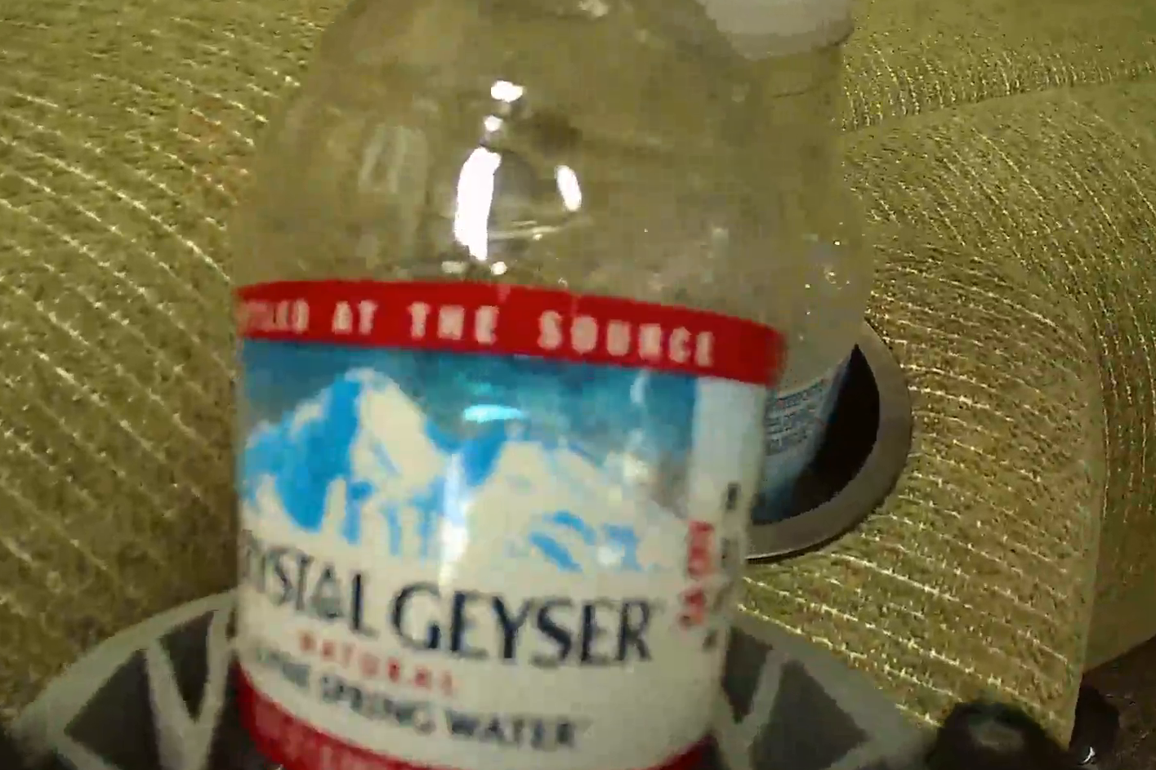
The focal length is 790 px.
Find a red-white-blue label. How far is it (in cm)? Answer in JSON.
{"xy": [496, 485], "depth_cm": 7.0}
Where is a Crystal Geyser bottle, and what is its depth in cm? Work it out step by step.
Location: (517, 282)
Edge pixels: (238, 489), (755, 489)
Size in the image = 755 − 238 = 517 px
True size ≈ 5.4 cm
Depth = focal length × true size / size in the image = 790 × 5.4 / 517 = 8.3 cm
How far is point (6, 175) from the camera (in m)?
0.171
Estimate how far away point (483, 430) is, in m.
0.070
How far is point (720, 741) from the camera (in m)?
0.084
